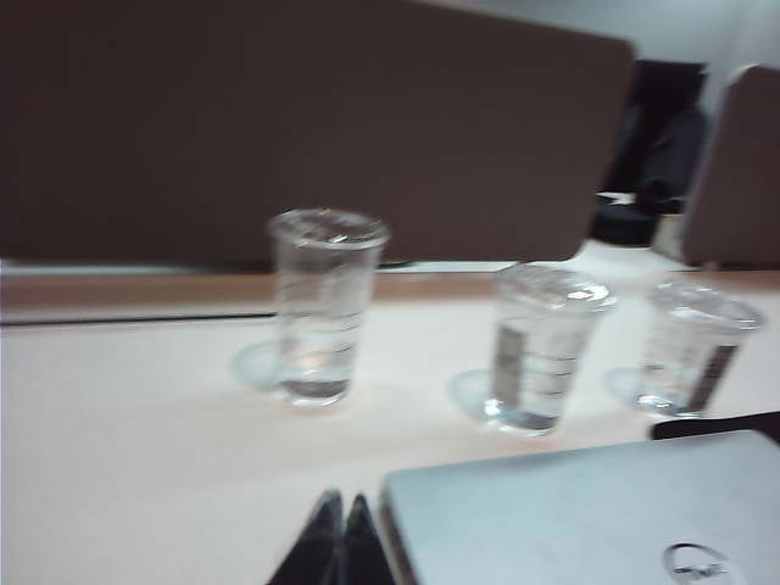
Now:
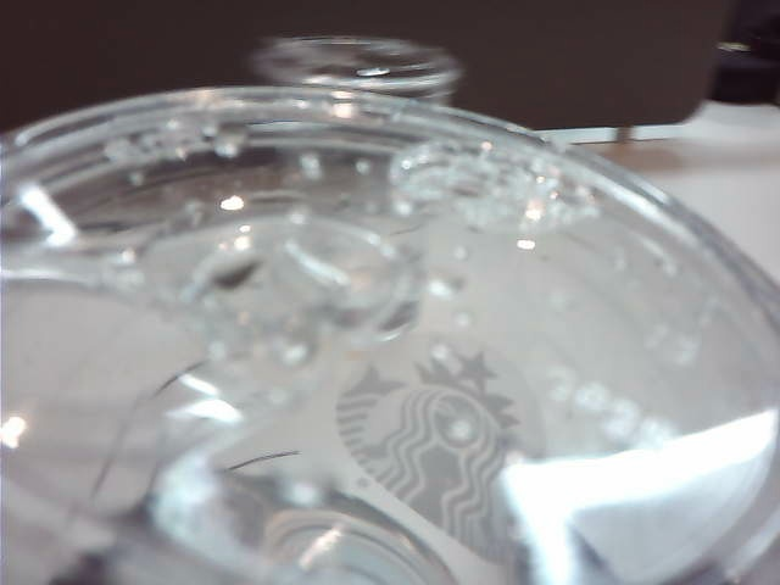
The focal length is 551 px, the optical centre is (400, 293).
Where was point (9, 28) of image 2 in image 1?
[82, 168]
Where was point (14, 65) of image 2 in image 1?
[80, 193]
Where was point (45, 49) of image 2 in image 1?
[107, 184]
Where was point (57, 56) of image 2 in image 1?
[114, 190]
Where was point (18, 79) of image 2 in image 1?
[82, 203]
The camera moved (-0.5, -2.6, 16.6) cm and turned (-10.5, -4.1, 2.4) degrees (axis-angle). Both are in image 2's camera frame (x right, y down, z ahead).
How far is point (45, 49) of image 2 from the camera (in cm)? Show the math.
Same point in image 1: (107, 184)
Lens distortion: small
Corrected for the turn = (107, 184) rotated by (10.5, 4.1, -2.4) degrees = (136, 92)
Shift in x = 136 - 45 = 91 px
Pixels from centre = 136 - 400 = -264 px
Depth = (focal length × move right - pixels from centre × move ahead) / shift = (551 × (-0.5) - (-264) × 16.6) / 91 = (-275.5 - (-4382.4)) / 91 = 4106.9 / 91 = 45.1 cm
